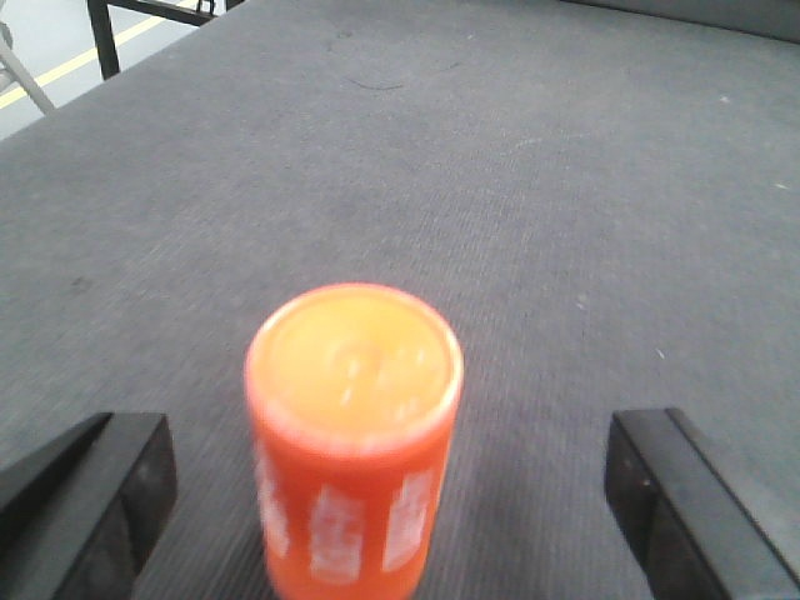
- How wide does the orange round-topped plastic cap measure in cm?
- 4.3 centimeters.
- what is distance of the orange round-topped plastic cap to the camera
Use cm.
- 12.8 centimeters.
